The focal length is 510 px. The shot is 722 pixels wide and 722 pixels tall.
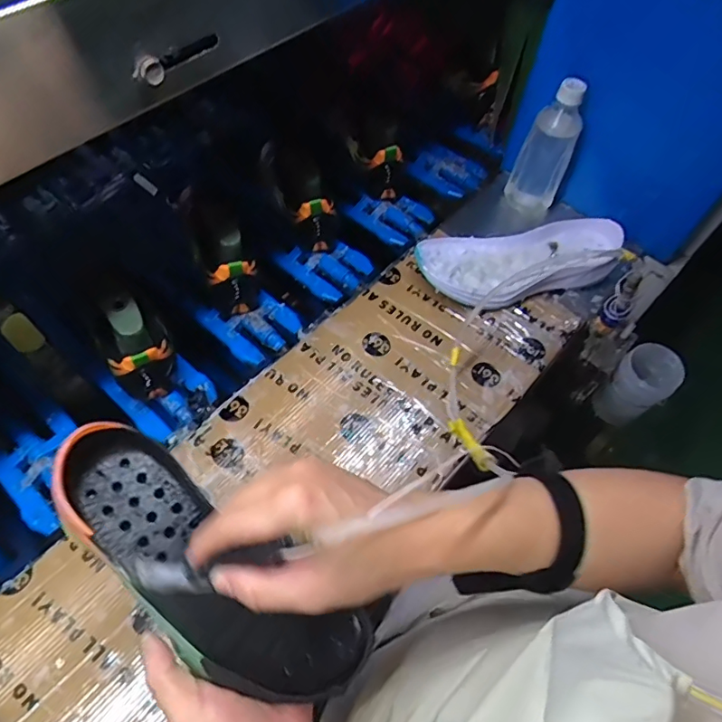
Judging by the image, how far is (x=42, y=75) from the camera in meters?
0.653

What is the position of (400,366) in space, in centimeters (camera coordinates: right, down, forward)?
(4.7, 0.7, 61.1)

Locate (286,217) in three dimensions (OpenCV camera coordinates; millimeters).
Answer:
(-107, -206, 736)

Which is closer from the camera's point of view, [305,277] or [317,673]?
[317,673]

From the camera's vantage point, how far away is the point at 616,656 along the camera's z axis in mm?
247

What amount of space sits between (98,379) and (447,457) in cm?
44.4

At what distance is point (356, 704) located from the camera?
0.386 m

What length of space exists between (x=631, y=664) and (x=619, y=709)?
1.12 inches

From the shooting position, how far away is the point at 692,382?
1363 millimetres

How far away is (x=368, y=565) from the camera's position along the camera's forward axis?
288 mm

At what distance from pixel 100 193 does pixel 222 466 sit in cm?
53.5

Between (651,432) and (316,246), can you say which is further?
(651,432)

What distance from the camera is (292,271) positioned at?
744 mm

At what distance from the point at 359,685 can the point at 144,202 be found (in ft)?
2.473

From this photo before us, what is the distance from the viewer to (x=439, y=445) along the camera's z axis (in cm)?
56.0

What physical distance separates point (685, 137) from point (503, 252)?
237mm

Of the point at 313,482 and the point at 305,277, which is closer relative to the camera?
the point at 313,482

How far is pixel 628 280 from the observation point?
607 millimetres

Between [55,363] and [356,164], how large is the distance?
51.4cm

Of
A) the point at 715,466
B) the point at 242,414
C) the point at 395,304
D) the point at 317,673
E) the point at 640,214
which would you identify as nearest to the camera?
the point at 317,673

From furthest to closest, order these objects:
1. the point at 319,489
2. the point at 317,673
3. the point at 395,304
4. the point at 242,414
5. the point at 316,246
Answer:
the point at 316,246 > the point at 395,304 > the point at 242,414 > the point at 317,673 > the point at 319,489

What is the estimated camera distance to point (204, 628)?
360mm

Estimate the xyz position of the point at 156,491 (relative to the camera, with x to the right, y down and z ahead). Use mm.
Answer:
(-152, 97, 379)
